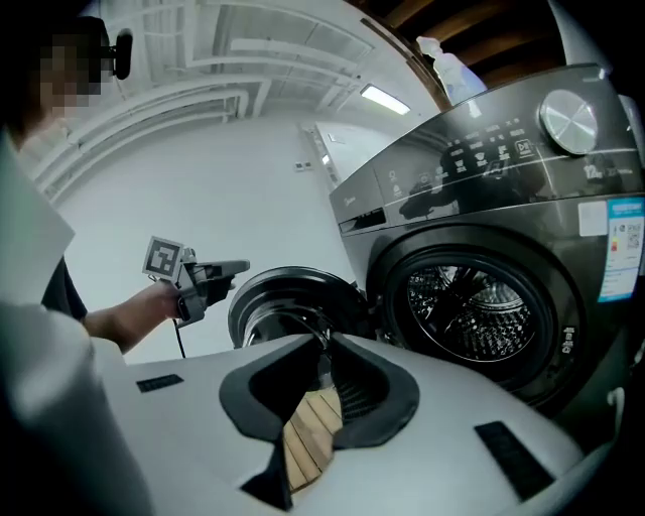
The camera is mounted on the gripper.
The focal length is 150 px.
depth of the point at 368,207
30.1 centimeters

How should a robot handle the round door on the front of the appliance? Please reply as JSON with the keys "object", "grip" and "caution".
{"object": "washing machine door", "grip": "hold it by the outer rim", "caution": "swing it gently on its hinge and don't force it"}

Could you estimate how far the point seen at 292,301 is from the camera?
38.4 centimeters

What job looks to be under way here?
Using hand-held grippers at a washing machine

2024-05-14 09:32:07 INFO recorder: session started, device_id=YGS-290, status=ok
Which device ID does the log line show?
The device ID in the log line is YGS-290.

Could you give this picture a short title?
Gripper facing an open washing machine

